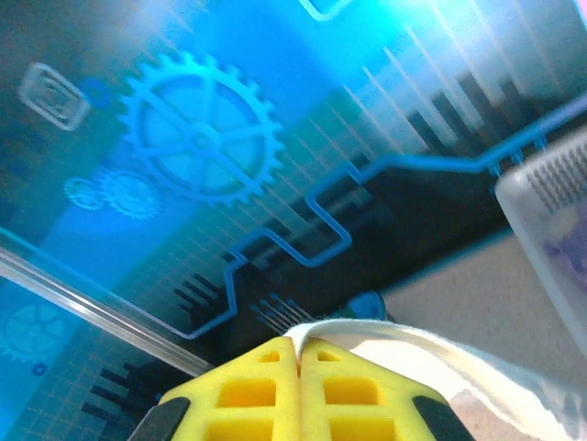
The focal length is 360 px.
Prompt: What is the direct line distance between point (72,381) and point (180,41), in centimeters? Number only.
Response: 79.9

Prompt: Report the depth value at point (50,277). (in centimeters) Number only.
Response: 90.1

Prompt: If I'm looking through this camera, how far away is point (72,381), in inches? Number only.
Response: 33.1

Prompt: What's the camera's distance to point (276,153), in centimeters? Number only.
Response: 62.7

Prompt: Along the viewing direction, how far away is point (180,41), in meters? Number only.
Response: 0.525

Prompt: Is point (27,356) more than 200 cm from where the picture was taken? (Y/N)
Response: N

